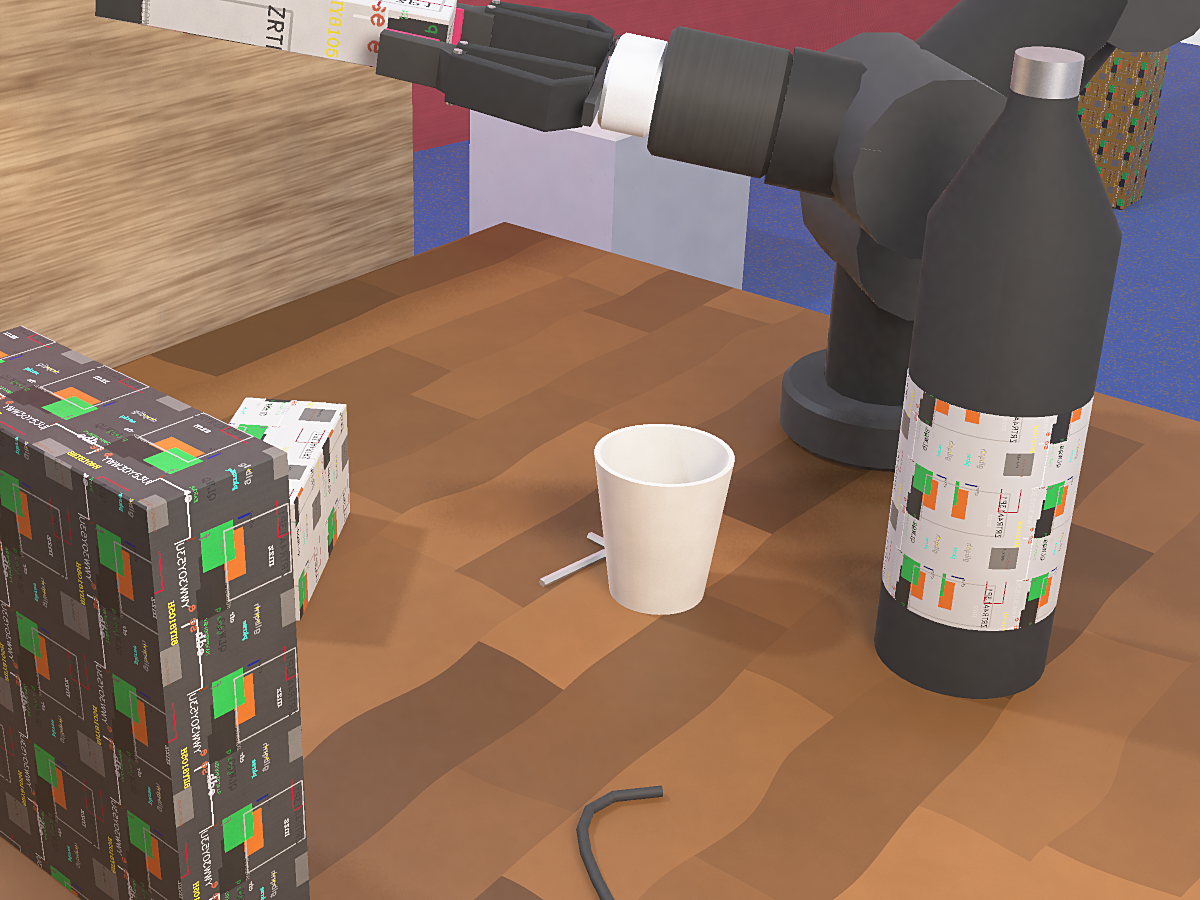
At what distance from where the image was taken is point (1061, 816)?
772 millimetres

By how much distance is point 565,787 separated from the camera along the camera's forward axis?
2.552 feet

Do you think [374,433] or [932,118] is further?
[374,433]

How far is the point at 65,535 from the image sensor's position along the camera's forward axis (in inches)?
23.97

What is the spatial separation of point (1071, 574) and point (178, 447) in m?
0.555

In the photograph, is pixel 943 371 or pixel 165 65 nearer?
pixel 943 371

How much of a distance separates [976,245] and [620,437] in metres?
0.241

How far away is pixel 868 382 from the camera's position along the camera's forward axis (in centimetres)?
107.7

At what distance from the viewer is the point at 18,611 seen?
0.653 metres

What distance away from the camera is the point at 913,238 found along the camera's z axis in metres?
0.906

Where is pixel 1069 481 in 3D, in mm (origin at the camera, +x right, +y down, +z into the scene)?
(223, 15, 815)

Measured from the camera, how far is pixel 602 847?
2.432ft

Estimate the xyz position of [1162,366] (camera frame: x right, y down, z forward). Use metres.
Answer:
(0.924, -0.137, 2.814)

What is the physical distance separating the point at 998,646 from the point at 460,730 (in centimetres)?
26.6

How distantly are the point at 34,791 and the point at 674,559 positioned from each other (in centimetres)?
34.3

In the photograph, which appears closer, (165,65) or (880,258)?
(880,258)

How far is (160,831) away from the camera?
24.96 inches
